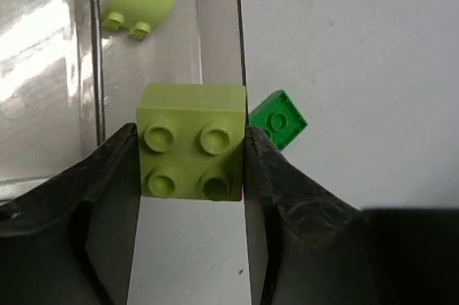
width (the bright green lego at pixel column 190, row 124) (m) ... 0.029
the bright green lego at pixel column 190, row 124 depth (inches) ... 5.1
